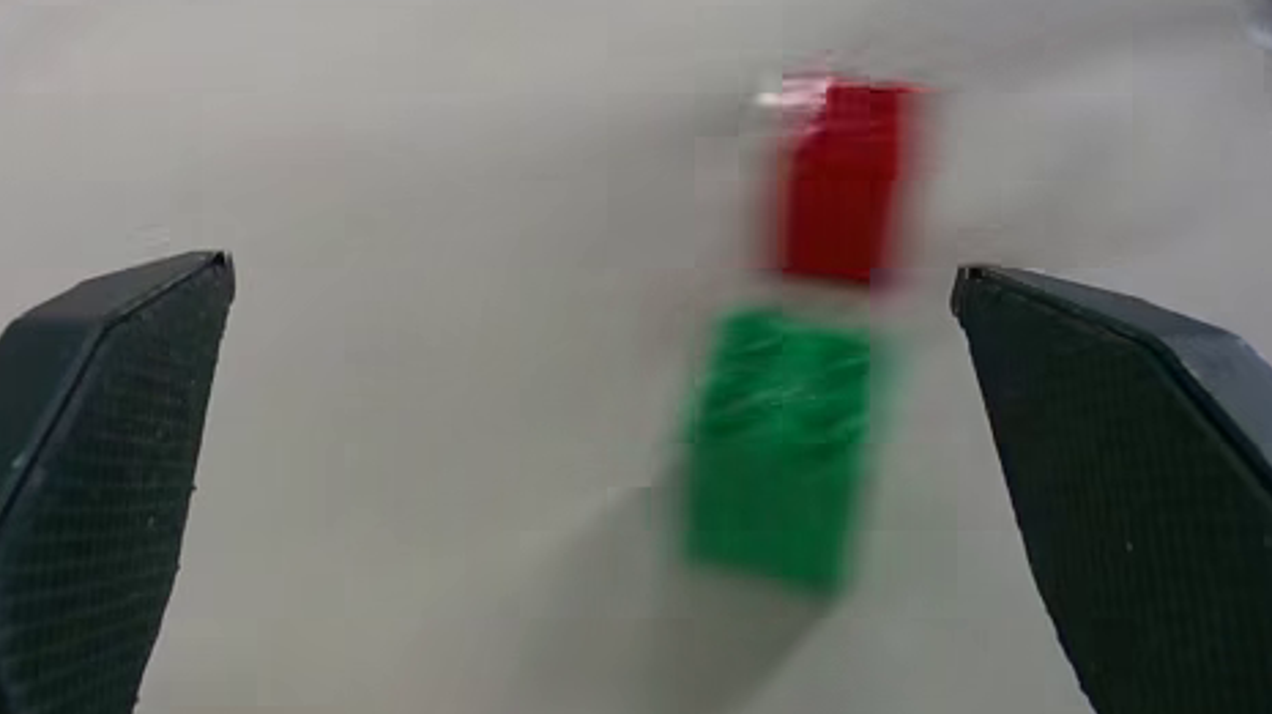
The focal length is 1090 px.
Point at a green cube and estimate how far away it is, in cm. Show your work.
Pixel: (778, 417)
Edge pixels: (756, 574), (796, 317)
Span in the image = √((796 - 756)² + (574 - 317)²) = 260 px
Actual span ≈ 4.7 cm
Distance from the camera = focal length × actual span / span in the image = 1090 × 4.7 / 260 = 19.7 cm
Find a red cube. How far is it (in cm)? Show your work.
Pixel: (843, 127)
Edge pixels: (829, 281), (851, 80)
Span in the image = √((851 - 829)² + (281 - 80)²) = 202 px
Actual span ≈ 4.8 cm
Distance from the camera = focal length × actual span / span in the image = 1090 × 4.8 / 202 = 25.9 cm
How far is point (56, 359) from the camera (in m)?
0.071
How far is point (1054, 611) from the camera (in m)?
0.084
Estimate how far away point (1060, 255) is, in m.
0.260
